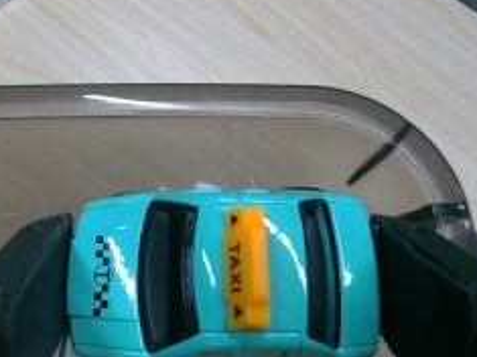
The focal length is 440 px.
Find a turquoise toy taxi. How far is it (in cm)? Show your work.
Location: (222, 274)
Edge pixels: (65, 281), (378, 281)
Apparent span = 378 - 65 = 313 px
Physical span: about 5.8 cm
Depth = focal length * physical span / apparent span = 440 * 5.8 / 313 = 8.2 cm
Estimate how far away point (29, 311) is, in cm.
6.9
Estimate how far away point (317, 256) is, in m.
0.079
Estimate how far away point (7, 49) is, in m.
0.265
